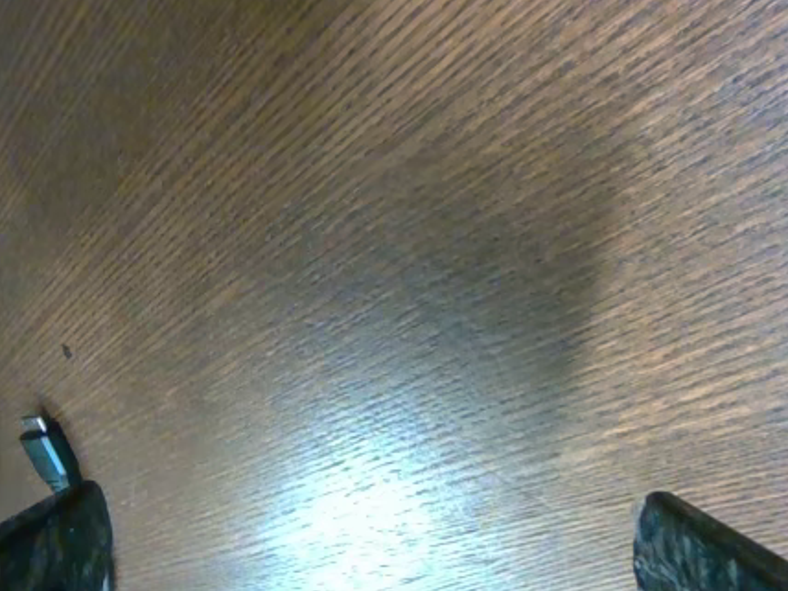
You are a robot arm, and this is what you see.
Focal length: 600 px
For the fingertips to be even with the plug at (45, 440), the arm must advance 0.113 metres.
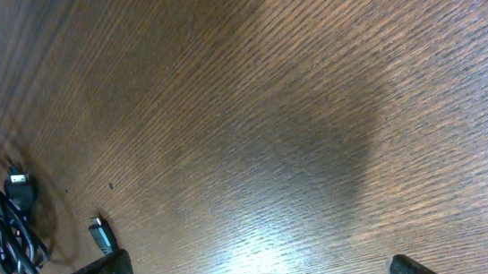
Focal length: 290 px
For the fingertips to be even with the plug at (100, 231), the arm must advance 0.113 metres.
